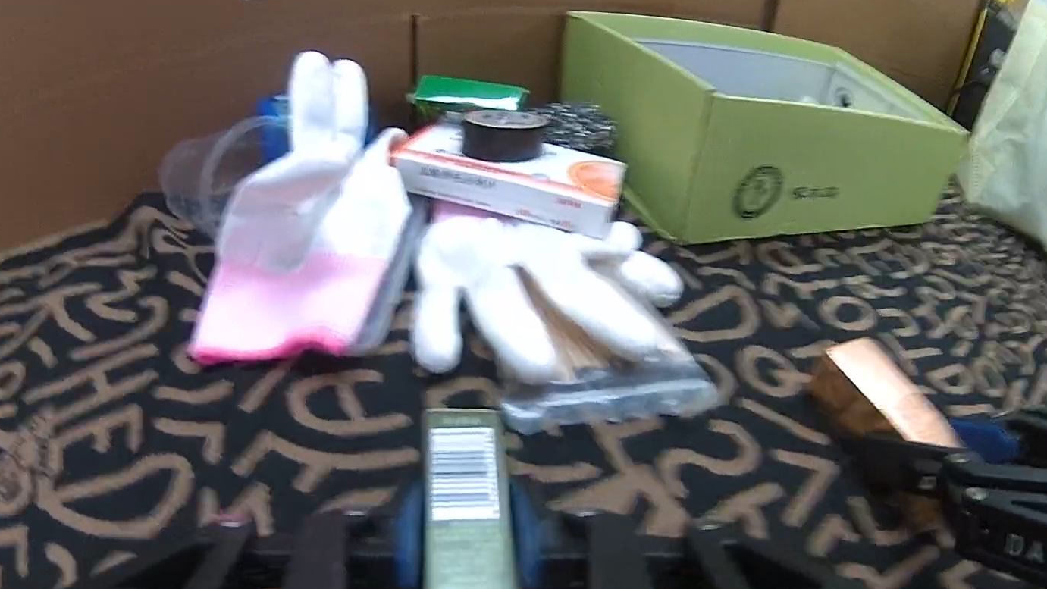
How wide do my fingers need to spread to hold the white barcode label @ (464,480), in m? 0.016
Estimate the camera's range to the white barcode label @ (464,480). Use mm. 130
